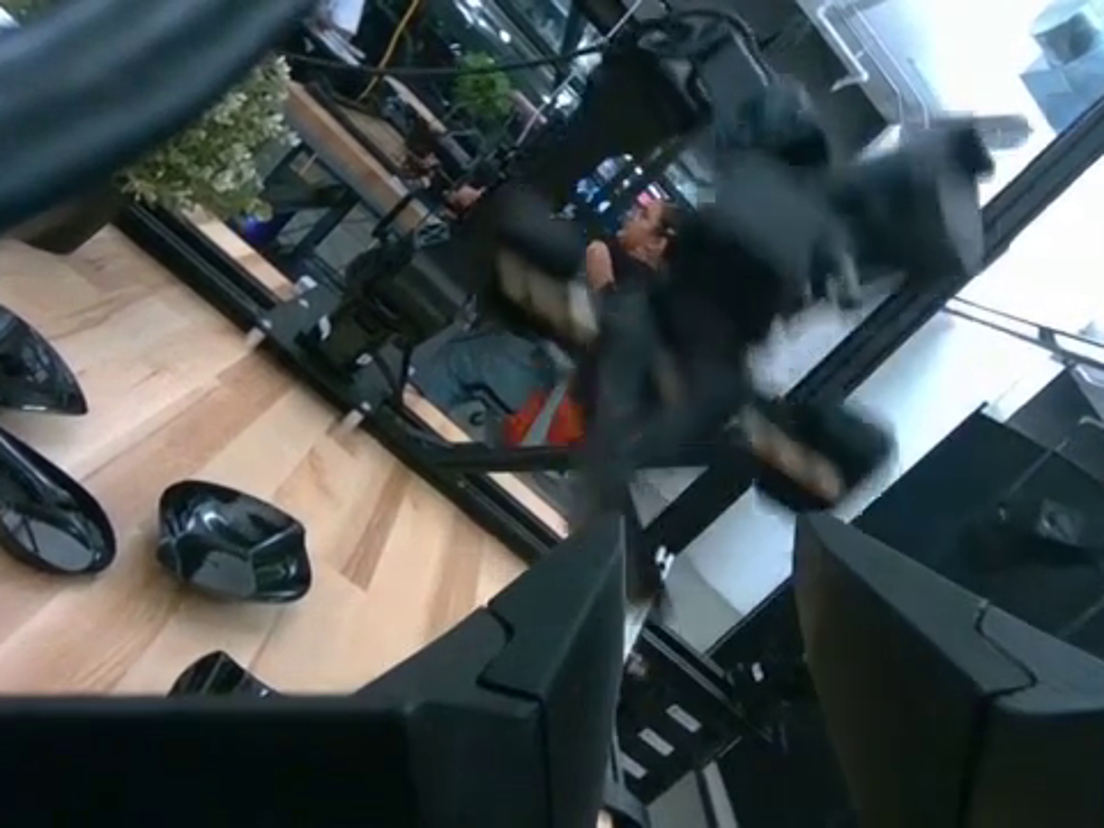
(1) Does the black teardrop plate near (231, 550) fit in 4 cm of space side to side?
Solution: no
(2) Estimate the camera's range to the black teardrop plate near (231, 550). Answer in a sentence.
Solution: From where the picture was taken, the black teardrop plate near (231, 550) is about 40.0 cm away.
